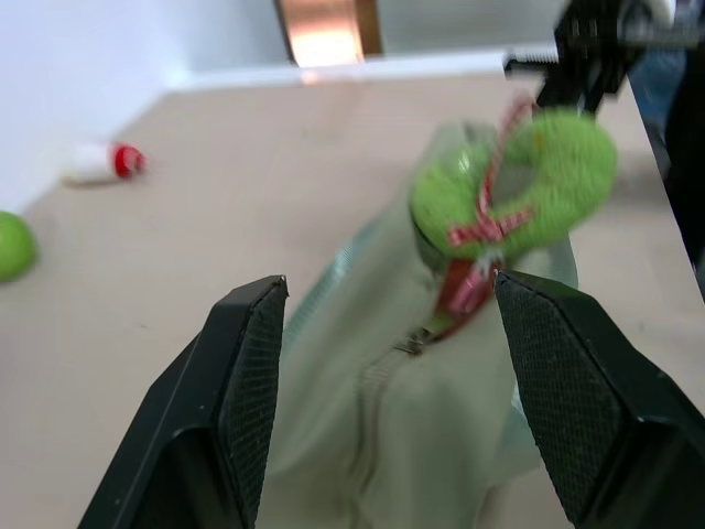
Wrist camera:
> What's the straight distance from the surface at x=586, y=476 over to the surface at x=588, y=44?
~28.1 cm
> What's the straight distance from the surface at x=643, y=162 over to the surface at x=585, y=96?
~19.2 cm
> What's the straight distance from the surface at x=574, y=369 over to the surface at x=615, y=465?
~1.4 cm
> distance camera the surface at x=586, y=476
~6.5 cm
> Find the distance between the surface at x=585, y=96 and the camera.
~28.2 cm
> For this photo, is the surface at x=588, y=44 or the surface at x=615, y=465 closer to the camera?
the surface at x=615, y=465
